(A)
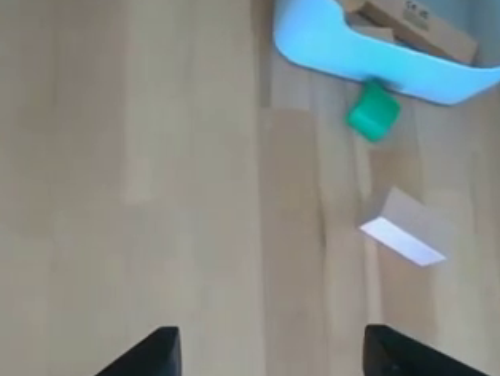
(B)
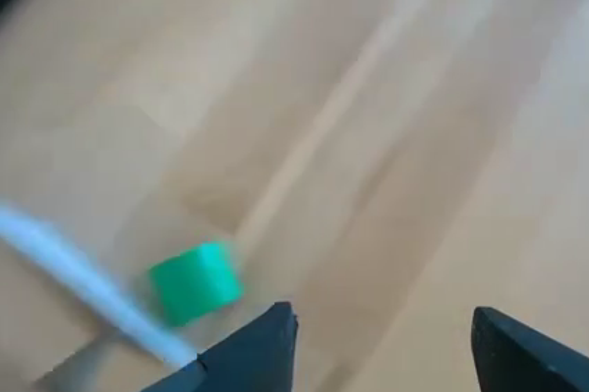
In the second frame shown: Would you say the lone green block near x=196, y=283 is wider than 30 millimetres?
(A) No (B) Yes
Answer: B
